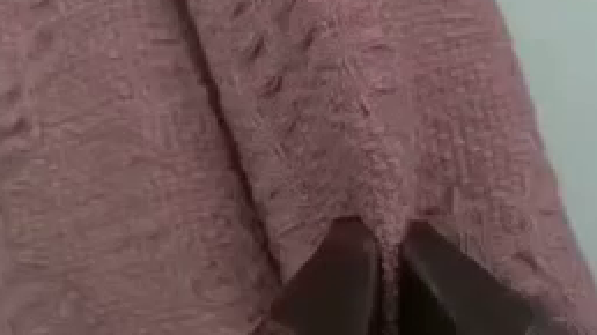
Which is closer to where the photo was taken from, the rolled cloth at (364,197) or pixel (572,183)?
the rolled cloth at (364,197)

